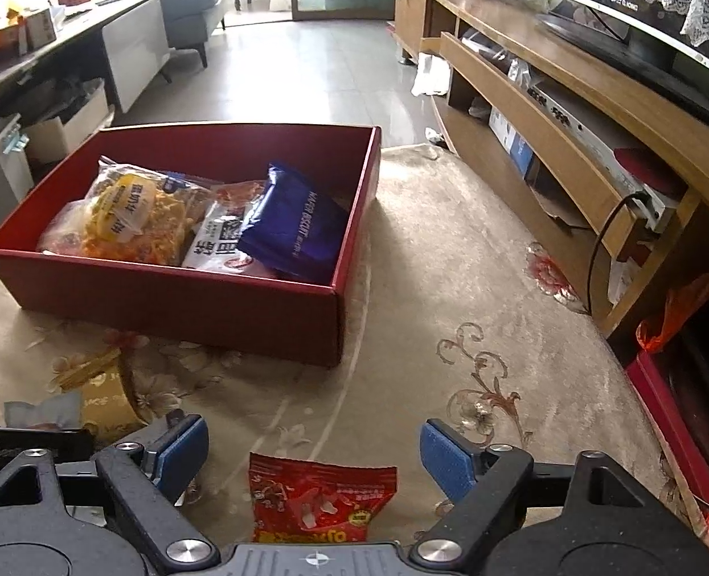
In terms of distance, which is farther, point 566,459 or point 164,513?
point 566,459

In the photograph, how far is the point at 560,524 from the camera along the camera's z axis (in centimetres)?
5.7

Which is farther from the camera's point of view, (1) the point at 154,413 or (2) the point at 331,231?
(2) the point at 331,231

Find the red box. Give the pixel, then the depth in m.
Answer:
(181, 298), 0.222 m

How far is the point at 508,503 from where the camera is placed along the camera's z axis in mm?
69

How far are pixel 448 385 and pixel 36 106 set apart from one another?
982mm

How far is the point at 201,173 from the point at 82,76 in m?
0.820

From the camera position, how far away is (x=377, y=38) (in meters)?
1.805

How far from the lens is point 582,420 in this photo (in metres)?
0.227

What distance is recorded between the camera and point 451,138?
778mm

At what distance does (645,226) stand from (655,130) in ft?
0.297

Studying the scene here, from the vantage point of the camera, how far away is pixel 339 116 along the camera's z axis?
1113mm

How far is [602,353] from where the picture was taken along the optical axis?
259 mm

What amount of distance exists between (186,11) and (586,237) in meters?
1.526

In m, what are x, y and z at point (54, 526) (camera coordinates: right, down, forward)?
(-0.048, 0.038, 0.048)

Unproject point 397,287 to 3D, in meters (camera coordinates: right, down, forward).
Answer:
(0.030, -0.001, 0.293)

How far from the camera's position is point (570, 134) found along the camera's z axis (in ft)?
1.408

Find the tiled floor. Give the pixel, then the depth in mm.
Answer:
[307, 79], 1344 mm

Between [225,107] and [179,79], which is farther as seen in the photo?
[179,79]
